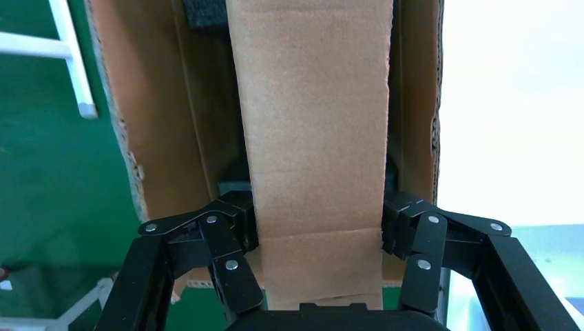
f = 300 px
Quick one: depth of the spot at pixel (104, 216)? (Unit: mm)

1352 millimetres

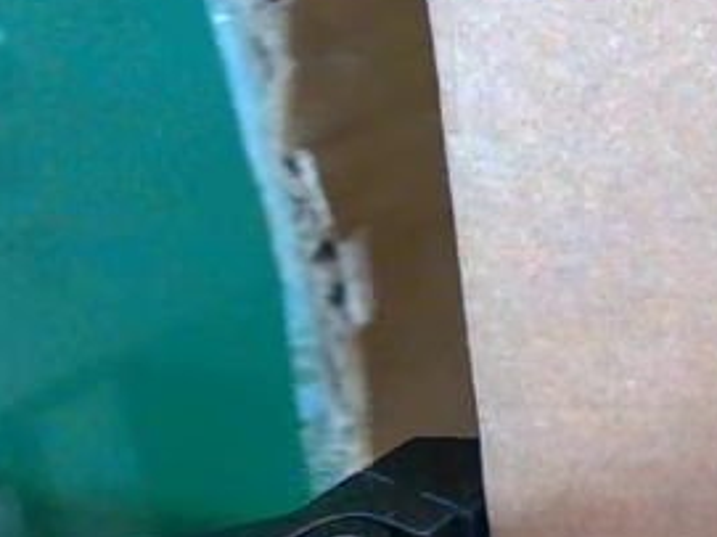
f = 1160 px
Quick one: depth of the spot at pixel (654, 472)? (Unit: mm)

119 millimetres

